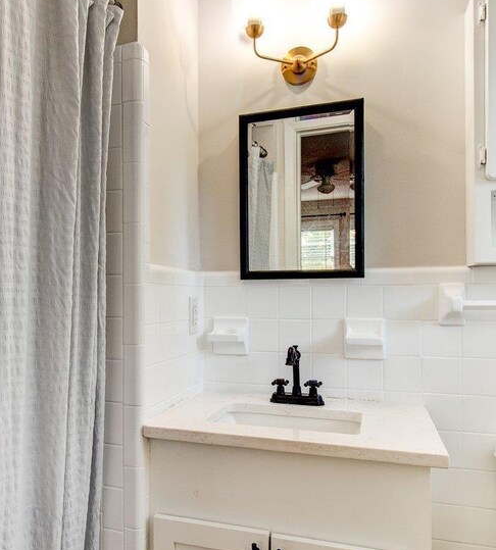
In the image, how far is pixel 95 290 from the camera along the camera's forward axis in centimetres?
110

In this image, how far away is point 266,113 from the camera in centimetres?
161

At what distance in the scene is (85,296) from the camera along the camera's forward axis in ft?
3.58

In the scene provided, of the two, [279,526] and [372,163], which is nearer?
[279,526]

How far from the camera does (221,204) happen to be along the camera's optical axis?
168 centimetres

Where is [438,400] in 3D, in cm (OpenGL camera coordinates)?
(62, -41, -144)

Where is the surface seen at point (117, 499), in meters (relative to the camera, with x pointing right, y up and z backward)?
(-0.36, -0.62, -1.18)

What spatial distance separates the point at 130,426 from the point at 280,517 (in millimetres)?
463

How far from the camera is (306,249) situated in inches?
61.4

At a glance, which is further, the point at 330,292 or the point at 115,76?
the point at 330,292

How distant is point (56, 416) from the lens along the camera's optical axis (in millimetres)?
968

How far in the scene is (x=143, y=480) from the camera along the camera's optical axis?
118 centimetres

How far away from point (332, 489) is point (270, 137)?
117 cm

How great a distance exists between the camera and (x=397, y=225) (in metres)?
1.51

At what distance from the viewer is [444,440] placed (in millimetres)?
1422

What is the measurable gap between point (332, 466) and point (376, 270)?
694 millimetres

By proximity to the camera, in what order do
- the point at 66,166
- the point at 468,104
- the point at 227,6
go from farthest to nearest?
the point at 227,6 > the point at 468,104 > the point at 66,166

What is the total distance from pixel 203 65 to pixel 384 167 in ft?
2.60

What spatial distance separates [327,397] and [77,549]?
0.89 metres

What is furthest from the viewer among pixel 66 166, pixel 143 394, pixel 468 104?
pixel 468 104

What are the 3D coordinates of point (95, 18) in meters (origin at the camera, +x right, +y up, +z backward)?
(-0.38, 0.63, -1.09)

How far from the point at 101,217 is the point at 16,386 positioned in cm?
46

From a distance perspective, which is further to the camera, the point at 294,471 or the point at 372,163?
the point at 372,163
